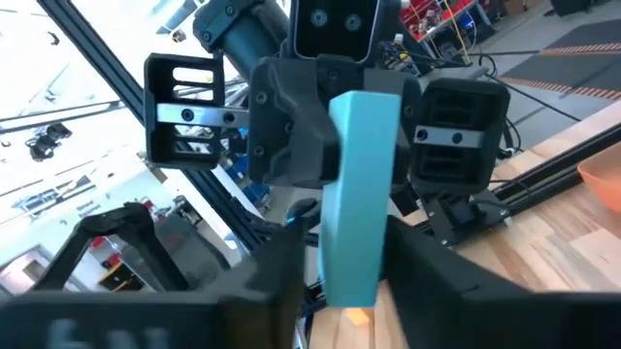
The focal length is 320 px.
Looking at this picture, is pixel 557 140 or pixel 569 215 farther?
pixel 557 140

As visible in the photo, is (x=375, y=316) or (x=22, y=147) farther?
(x=22, y=147)

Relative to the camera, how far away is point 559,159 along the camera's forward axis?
0.547 metres

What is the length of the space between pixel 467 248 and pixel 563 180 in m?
0.189

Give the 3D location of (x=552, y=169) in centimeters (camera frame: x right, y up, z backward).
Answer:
(41.8, 1.4, -54.5)

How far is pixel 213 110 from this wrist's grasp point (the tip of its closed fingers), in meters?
0.093

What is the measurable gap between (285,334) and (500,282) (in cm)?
4.8

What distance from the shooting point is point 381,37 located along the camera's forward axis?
17.6 cm

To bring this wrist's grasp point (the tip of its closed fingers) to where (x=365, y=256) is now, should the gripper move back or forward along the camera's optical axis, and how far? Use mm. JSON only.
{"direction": "back", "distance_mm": 19}

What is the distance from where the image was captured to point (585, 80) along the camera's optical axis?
267.3 centimetres

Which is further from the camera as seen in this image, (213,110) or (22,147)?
(22,147)

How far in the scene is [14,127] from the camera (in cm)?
356.2

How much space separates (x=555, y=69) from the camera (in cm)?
322.2

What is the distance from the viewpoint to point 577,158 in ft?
1.753

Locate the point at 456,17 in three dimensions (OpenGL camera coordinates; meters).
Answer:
(2.824, 3.158, -6.165)

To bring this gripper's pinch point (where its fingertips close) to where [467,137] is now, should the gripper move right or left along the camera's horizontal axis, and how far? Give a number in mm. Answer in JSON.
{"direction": "right", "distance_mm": 73}

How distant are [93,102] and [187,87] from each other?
4802mm

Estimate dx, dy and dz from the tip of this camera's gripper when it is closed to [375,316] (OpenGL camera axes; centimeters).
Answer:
(9.6, -22.4, -43.4)

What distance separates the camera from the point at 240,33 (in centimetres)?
21.8

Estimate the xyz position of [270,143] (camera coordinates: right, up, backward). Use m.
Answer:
(-0.021, 0.016, -0.149)

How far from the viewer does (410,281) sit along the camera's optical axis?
79 millimetres

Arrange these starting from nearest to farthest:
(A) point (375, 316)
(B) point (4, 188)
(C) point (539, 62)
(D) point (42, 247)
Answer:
(A) point (375, 316), (C) point (539, 62), (B) point (4, 188), (D) point (42, 247)

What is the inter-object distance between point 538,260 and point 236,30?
47.9 centimetres

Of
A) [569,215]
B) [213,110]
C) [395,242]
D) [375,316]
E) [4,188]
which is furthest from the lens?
[4,188]

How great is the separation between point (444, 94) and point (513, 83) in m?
4.246

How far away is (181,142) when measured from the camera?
17.0 centimetres

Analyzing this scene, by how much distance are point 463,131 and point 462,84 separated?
24mm
